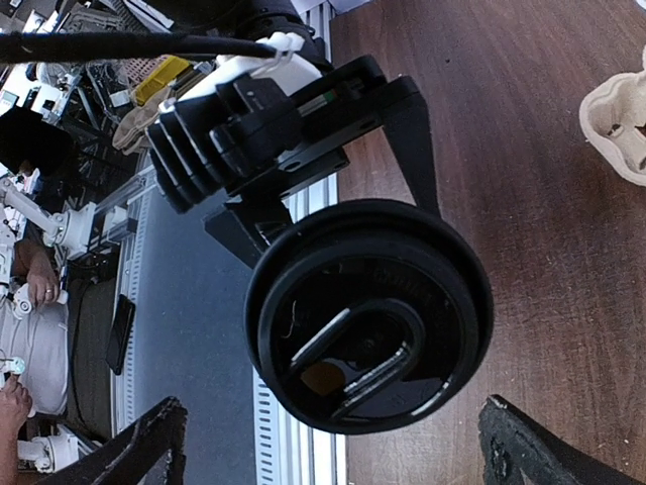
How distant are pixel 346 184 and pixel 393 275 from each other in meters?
0.315

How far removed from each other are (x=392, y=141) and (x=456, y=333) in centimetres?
7.9

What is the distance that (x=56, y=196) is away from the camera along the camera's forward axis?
7.607ft

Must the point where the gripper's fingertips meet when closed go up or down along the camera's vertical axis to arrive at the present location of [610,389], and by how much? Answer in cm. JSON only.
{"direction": "down", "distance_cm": 7.2}

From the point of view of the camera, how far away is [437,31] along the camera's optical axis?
39.1 centimetres

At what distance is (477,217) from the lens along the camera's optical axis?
0.310 meters

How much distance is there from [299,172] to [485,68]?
30.2 cm

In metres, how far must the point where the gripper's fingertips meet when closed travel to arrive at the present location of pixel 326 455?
0.291

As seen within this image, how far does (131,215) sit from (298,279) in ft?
2.479

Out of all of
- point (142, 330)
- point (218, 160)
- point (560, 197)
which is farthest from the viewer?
point (142, 330)

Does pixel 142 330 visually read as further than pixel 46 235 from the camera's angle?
No

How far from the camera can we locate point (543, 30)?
308mm

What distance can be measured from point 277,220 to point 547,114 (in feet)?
0.982

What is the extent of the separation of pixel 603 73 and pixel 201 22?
0.392 m

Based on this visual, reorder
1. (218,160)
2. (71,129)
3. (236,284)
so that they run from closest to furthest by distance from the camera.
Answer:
(218,160), (236,284), (71,129)

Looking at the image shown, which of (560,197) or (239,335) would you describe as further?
(239,335)

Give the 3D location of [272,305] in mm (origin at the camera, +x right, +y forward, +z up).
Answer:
(-17, 101, -20)

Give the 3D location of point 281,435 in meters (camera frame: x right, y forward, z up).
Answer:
(-0.055, 0.356, -0.230)

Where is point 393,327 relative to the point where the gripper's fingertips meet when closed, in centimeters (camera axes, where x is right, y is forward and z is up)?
(1.9, 1.2, 2.7)

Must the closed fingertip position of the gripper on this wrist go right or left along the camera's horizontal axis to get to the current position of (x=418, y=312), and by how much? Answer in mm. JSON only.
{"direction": "right", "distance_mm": 26}

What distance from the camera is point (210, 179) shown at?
0.076 meters

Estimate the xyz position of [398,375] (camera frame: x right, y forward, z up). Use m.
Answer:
(0.022, 0.103, -0.043)

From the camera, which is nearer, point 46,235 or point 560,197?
point 560,197

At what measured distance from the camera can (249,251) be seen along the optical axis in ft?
0.544

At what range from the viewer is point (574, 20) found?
11.25 inches

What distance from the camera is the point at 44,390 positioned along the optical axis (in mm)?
628

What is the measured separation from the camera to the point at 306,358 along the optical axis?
10.5cm
